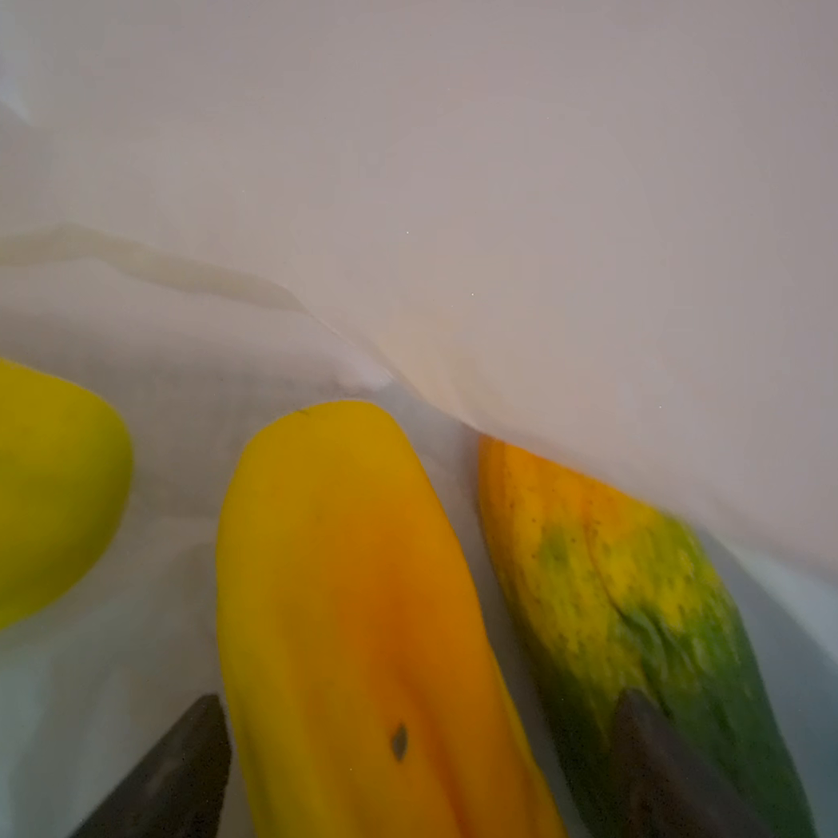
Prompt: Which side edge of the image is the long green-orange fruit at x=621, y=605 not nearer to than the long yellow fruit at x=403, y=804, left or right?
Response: Left.

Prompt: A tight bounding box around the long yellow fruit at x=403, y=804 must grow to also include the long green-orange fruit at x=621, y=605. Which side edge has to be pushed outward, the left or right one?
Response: Right.

